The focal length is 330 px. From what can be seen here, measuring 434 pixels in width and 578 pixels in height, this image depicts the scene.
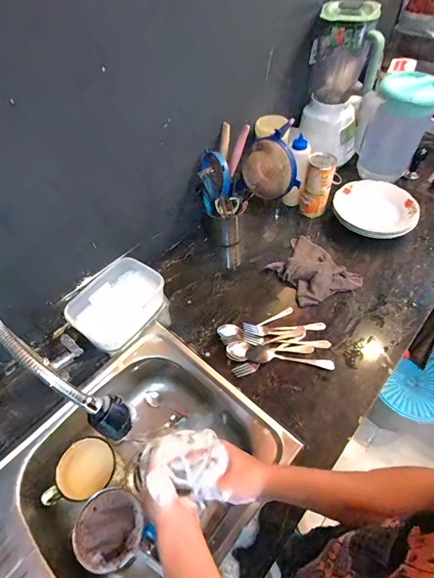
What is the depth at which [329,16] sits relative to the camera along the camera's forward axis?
793 mm

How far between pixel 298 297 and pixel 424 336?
76.1 cm

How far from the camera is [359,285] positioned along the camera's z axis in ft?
2.602

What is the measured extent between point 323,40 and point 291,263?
56.6cm

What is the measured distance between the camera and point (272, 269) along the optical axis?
32.58 inches

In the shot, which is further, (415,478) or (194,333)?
(194,333)

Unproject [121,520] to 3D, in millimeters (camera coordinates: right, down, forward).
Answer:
(-164, 400, 570)

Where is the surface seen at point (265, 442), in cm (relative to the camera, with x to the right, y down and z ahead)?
(9.0, 28.3, 61.1)

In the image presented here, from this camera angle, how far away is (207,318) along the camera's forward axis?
2.493 ft

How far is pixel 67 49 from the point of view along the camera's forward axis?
64.7 centimetres

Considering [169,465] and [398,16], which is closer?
[169,465]

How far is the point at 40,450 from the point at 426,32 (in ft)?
5.284

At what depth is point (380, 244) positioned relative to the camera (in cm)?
90.6

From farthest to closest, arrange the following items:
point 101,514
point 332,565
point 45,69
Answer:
point 45,69 → point 101,514 → point 332,565

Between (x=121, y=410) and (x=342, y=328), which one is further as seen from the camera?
(x=342, y=328)

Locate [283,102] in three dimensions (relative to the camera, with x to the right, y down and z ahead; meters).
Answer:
(0.182, -0.514, 0.909)

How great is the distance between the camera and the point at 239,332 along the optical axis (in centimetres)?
73.2

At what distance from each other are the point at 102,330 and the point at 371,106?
0.934 m

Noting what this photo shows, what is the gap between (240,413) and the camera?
64.3 cm

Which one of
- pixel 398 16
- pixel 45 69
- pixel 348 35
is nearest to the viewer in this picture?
pixel 45 69

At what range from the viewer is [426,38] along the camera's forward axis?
1105 mm

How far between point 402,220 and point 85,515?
98.3 cm

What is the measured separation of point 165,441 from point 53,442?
30.8cm
